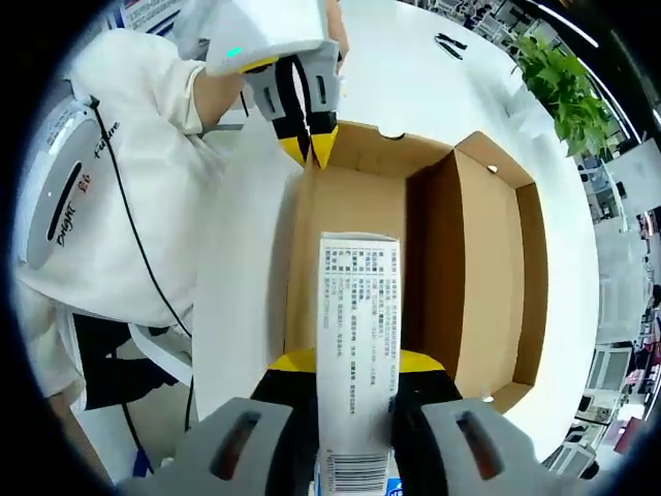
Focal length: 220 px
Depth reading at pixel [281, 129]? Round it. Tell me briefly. Looks like 0.17 meters.
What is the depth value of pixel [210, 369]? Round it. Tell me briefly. Pixel [210, 369] sits about 0.21 meters away.
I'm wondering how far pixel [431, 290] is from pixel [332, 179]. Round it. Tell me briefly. About 0.19 meters, straight-line.
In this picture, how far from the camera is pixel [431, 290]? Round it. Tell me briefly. Maybe 0.23 meters.
